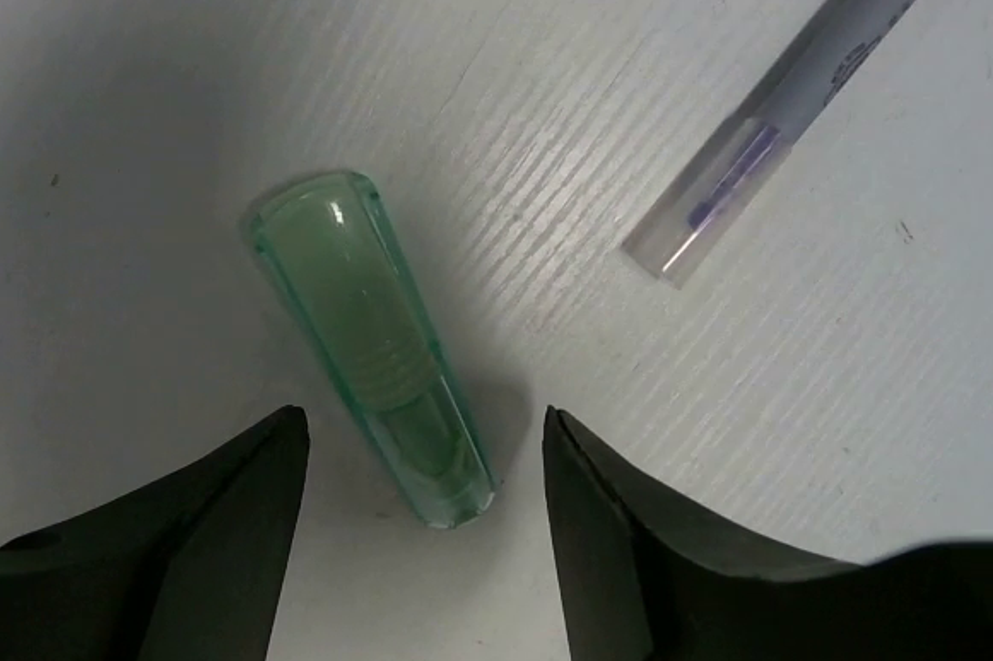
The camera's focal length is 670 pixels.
In the camera image, is it false that the green tube at 323,236 isn't on the grey pen at 684,222's left?
A) no
B) yes
B)
If the green tube at 323,236 stays put and the grey pen at 684,222 is nudged sideways toward it, is the grey pen at 684,222 nudged left or right?
A) left
B) right
A)
